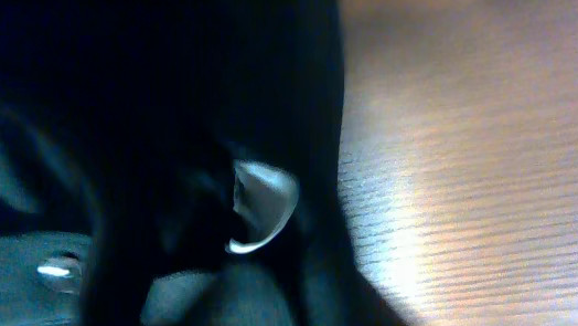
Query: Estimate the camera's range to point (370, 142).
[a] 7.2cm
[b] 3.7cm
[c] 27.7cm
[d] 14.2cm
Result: d
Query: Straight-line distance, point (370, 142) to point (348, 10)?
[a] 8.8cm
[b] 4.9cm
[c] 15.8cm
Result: b
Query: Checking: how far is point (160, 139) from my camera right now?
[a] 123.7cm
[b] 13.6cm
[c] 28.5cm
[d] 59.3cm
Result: b
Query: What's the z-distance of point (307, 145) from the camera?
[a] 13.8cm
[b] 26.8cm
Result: a
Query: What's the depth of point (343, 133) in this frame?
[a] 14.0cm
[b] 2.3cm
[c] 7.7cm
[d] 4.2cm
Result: a
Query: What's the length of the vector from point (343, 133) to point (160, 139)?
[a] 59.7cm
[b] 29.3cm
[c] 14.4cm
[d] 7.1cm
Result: d
